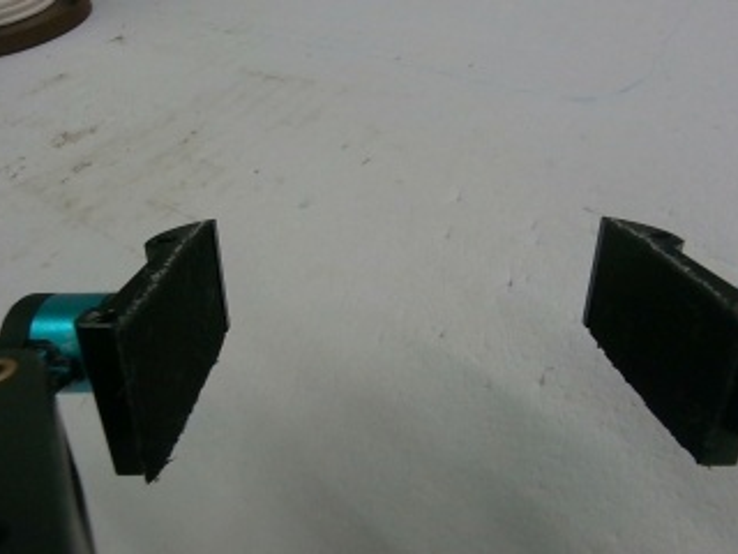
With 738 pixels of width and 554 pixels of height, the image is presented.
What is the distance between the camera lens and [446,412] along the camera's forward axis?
12.1cm

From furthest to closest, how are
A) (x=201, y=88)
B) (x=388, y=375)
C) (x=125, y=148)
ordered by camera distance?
(x=201, y=88), (x=125, y=148), (x=388, y=375)

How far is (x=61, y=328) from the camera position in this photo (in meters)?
0.076

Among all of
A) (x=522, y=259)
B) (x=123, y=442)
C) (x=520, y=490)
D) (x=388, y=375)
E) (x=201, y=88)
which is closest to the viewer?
(x=123, y=442)

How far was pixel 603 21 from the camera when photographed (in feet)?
0.815

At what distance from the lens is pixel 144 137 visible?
0.225 meters

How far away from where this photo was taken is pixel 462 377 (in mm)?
127

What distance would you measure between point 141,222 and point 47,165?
74 millimetres

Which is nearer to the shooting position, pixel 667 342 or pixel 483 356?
pixel 667 342

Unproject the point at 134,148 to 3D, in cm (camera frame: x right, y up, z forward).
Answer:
(-10.3, 5.6, 21.9)

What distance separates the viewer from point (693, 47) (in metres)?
0.222

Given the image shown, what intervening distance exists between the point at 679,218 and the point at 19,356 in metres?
0.171

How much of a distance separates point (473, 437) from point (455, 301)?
41 mm

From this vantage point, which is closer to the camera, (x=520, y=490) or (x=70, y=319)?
(x=70, y=319)

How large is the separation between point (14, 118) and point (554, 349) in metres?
0.279

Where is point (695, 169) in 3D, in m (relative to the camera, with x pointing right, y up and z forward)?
(0.110, 0.036, 0.169)

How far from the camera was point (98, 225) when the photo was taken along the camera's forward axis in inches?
7.32

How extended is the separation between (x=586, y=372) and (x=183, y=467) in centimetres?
10.1

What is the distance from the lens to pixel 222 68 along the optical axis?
0.866 ft

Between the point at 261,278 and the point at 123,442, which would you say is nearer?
the point at 123,442

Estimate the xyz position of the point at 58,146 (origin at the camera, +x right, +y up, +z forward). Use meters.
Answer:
(-0.144, 0.060, 0.229)

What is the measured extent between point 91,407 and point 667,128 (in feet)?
0.691

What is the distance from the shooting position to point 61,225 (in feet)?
0.618
